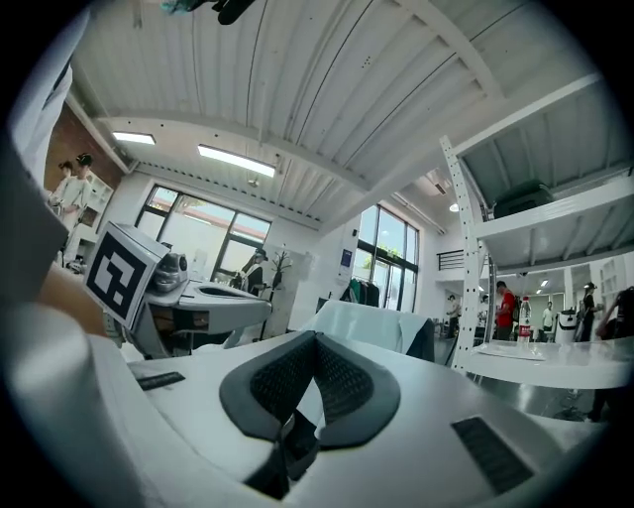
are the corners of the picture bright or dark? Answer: the corners are dark, with a rounded black border around the view.
From the camera's point of view, is the spot at (x=194, y=272) more than 12 feet away? Reply YES or NO. Answer: NO
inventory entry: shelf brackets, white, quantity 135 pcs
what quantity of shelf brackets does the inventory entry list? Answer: the entry lists 135 pcs of shelf brackets.
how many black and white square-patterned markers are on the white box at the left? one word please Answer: one
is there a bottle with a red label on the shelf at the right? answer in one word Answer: yes
What is the direct line distance between the clothing at (x=371, y=322) and the spot at (x=194, y=272)? A rough figure will do. Don't use digits. Answer: eleven feet
